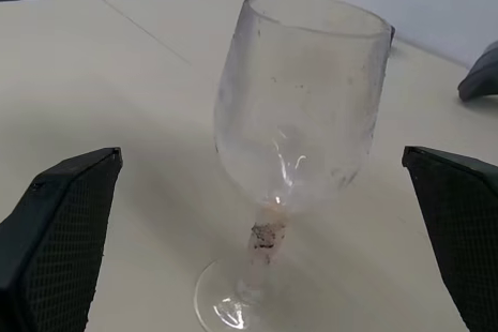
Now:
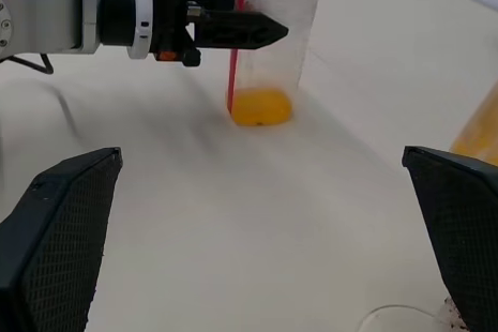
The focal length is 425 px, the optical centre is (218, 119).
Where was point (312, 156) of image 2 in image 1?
[177, 149]
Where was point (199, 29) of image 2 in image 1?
moved
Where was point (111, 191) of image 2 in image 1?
on the gripper
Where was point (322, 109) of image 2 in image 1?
[190, 109]
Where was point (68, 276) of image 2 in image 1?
on the gripper
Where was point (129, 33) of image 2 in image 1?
moved
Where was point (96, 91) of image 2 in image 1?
out of view
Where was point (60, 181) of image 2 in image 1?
on the gripper
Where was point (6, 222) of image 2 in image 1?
on the gripper
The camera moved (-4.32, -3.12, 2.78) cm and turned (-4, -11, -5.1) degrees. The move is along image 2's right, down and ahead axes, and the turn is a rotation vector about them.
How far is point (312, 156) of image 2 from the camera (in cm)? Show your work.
Same point in image 1: (177, 149)
Lens distortion: small
With the camera's turn undone = (177, 149) rotated by (4, 11, 5.1) degrees = (258, 119)
Parallax in x = 258 - 312 = -54 px
Pixels from centre = 258 - 218 = 40 px
Depth = (focal length * move right - pixels from centre * move ahead) / parallax = (425 * (-4.32) - 40 * 2.78) / (-54) = (-1836 - 111.2) / (-54) = -1947.2 / (-54) = 36.1 cm
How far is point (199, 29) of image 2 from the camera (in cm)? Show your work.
Same point in image 1: it moved, so can't triangulate
Depth ≈ 30.6 cm
